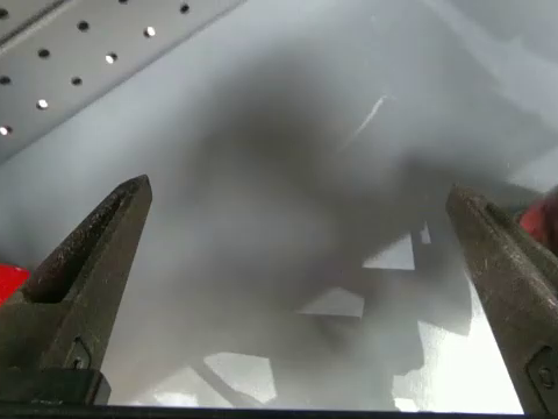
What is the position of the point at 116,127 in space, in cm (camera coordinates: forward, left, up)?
(20.5, 8.8, 4.5)

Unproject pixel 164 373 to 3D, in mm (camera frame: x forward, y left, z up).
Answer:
(159, 49, -69)

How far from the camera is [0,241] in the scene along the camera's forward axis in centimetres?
19.8

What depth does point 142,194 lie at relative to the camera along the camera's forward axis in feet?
0.386

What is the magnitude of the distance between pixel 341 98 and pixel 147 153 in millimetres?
102

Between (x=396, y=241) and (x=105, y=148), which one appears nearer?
(x=396, y=241)

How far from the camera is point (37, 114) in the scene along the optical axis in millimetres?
206

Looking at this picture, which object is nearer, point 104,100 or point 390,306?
point 390,306

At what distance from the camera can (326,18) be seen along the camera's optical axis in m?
0.203

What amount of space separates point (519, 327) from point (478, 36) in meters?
0.152

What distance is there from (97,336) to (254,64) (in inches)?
6.23

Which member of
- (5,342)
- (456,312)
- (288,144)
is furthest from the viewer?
(288,144)

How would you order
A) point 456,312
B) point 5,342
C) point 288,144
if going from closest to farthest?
point 5,342 < point 456,312 < point 288,144

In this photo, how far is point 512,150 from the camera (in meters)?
0.164

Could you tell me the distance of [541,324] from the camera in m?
0.082

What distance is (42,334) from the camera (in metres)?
0.069

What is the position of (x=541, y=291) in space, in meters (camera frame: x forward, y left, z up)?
(0.083, -0.057, -0.018)

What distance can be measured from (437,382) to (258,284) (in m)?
0.078

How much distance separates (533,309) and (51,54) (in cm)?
21.9

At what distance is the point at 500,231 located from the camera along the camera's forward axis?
0.330ft

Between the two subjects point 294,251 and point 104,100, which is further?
point 104,100

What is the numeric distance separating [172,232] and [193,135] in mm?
51

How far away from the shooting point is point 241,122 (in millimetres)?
192
